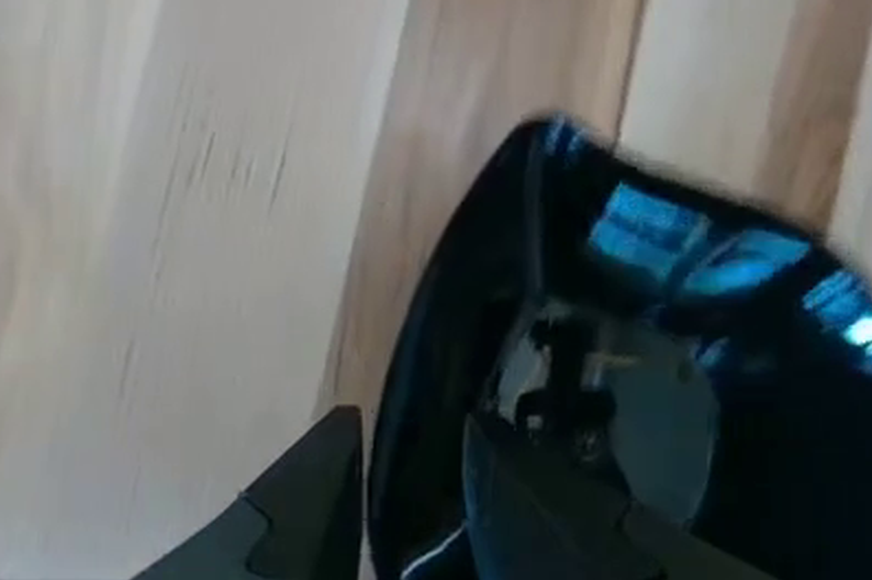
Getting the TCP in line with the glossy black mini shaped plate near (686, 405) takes four centimetres right and zero centimetres up.
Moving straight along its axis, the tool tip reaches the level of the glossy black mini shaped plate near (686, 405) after one centimetre.
